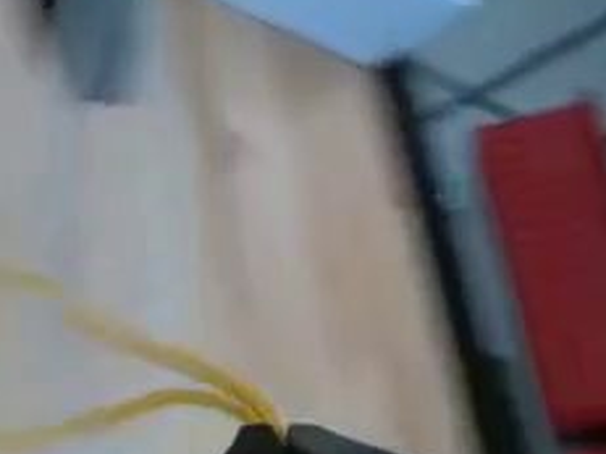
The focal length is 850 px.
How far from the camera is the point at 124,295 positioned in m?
0.354

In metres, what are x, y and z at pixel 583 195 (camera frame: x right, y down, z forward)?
(0.448, -0.046, 1.456)

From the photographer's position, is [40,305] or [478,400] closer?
[40,305]

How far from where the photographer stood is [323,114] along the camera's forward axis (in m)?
0.538

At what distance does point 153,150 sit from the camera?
40.6cm

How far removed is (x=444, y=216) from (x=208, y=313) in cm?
23.5

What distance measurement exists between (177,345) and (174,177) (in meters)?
0.087

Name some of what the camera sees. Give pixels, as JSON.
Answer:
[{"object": "yellow band", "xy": [229, 405]}]

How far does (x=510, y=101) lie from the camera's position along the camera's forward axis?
5.125 ft

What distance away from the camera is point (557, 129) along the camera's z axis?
151.1 cm

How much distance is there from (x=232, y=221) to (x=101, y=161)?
8.1cm

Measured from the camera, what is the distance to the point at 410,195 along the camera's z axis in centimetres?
58.2

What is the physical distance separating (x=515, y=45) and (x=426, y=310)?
9.389 ft

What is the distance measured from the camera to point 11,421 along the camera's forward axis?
28.9cm

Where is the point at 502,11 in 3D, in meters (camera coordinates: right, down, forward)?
(0.704, -0.768, 3.285)

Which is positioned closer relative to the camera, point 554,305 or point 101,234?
point 101,234

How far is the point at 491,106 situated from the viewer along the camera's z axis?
156.8 centimetres

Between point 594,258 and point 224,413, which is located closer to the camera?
point 224,413
